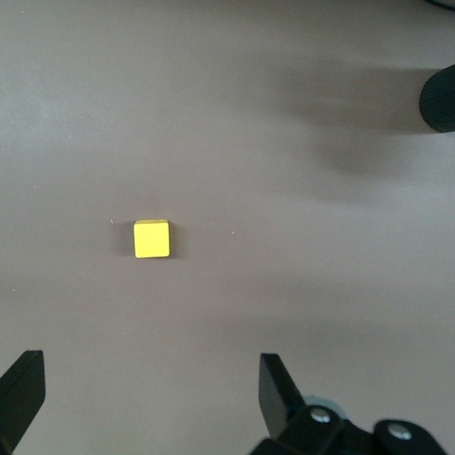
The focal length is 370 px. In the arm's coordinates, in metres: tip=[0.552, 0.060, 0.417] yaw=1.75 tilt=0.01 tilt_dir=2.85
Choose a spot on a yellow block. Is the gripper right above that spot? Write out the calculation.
Yellow block: pixel (152, 240)
Going straight down, the gripper lands at: (168, 244)
Error right in the image ≈ -0.022 m
Error up in the image ≈ 0.005 m
Image right, in the arm's axes = (cos(yaw), sin(yaw)) = (cos(1.75), sin(1.75)) = (-0.178, 0.984)
Image up, in the arm's axes = (-sin(yaw), cos(yaw)) = (-0.984, -0.178)
Move = error right × image right + error up × image up = -0.022 × (-0.178, 0.984) + 0.005 × (-0.984, -0.178) = (-0.001, -0.023) m
Target = tip + move = (0.552, 0.060) + (-0.001, -0.023) = (0.551, 0.037) m
Distance to move = √((-0.001)² + (-0.023)²) = 0.023 m
Lined up (within 0.02 m)? 0.023 ≥ 0.02, so no
